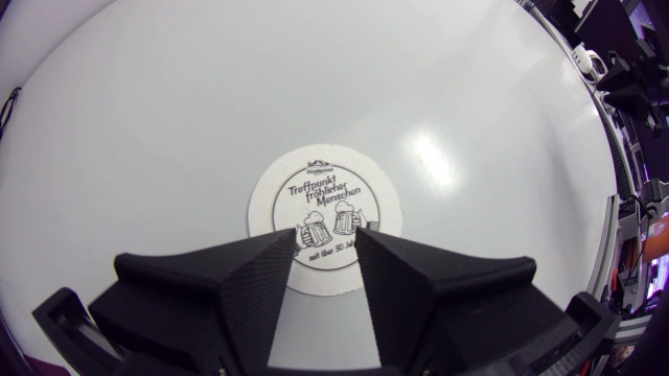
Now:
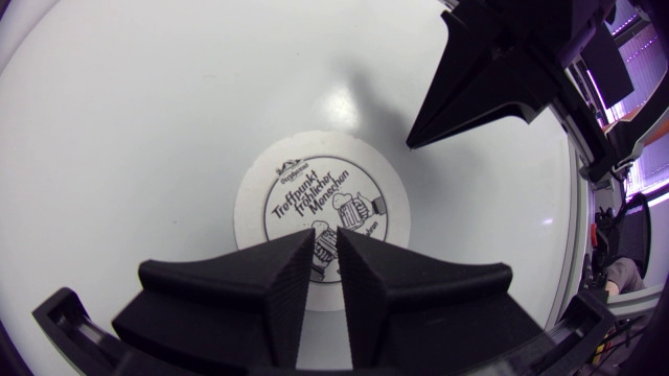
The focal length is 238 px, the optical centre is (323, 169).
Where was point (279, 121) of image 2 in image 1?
[433, 85]
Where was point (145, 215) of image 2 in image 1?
[347, 94]
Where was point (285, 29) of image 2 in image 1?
[435, 43]
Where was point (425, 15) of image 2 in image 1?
[515, 65]
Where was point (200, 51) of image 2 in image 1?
[387, 33]
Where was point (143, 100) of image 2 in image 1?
[351, 41]
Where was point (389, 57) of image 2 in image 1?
[490, 80]
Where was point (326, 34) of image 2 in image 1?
[457, 54]
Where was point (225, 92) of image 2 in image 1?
[404, 59]
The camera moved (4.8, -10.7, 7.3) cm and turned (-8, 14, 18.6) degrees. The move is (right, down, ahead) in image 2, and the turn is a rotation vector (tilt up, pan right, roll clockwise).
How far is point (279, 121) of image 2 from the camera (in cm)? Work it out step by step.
In image 1: (433, 85)
Lens distortion: too large to triangulate
Depth by eye ≈ 13.6 cm
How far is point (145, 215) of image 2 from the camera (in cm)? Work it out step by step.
In image 1: (347, 94)
Lens distortion: too large to triangulate
Depth by eye ≈ 10.1 cm
